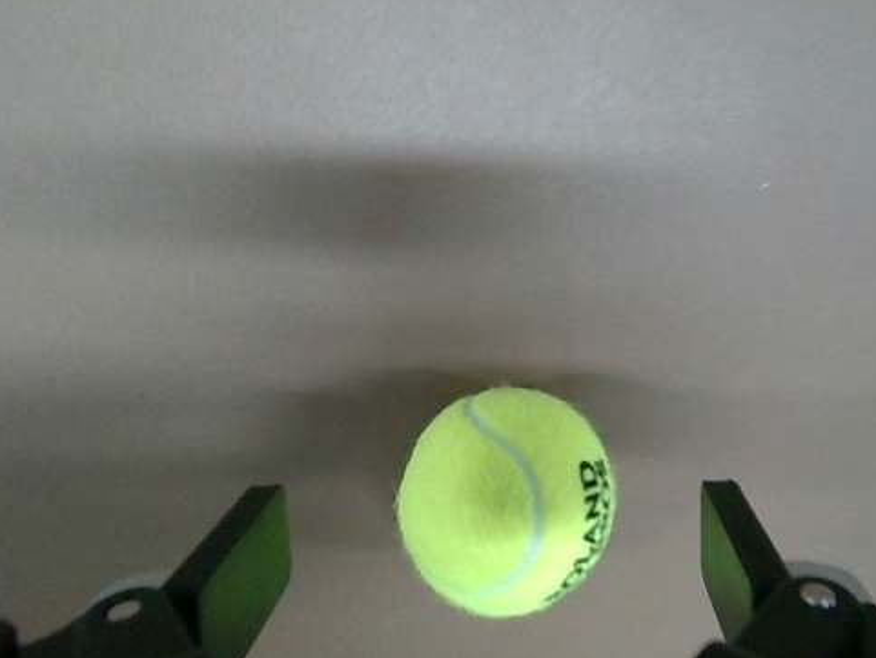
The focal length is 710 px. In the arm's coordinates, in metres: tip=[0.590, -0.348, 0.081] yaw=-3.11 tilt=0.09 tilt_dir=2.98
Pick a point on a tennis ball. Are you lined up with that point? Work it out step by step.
Tennis ball: pixel (507, 489)
Going straight down, the gripper lands at: (488, 415)
Offset right in the picture ≈ 0.004 m
Offset up in the picture ≈ -0.016 m
Picture right, in the arm's axes = (cos(yaw), sin(yaw)) = (cos(-3.11), sin(-3.11)) = (-1.000, -0.032)
Picture up, in the arm's axes = (-sin(yaw), cos(yaw)) = (0.032, -1.000)
Move = offset right · picture right + offset up · picture up = 0.004 · (-1.000, -0.032) + (-0.016) · (0.032, -1.000) = (-0.005, 0.016) m
New position = tip + move = (0.590, -0.348) + (-0.005, 0.016) = (0.585, -0.332) m
Distance to move = √((-0.005)² + 0.016²) = 0.017 m
Lined up (within 0.02 m)? 0.017 < 0.02, so yes
